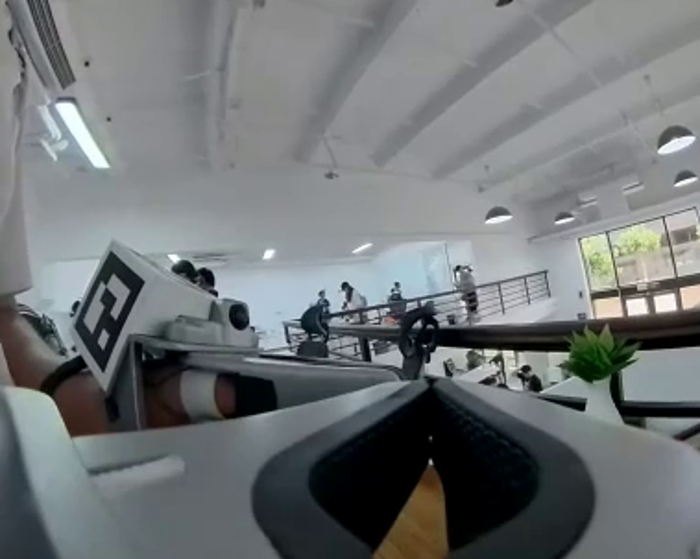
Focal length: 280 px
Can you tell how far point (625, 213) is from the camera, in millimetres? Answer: The camera is 4061 millimetres from point (625, 213).
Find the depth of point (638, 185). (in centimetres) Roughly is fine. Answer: The depth is 366 centimetres.
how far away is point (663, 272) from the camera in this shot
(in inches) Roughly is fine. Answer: Point (663, 272) sits about 146 inches away.
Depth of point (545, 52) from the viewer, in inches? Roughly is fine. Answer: Close to 85 inches.
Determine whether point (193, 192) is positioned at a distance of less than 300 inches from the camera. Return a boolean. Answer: true
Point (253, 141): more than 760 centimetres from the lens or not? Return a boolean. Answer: false
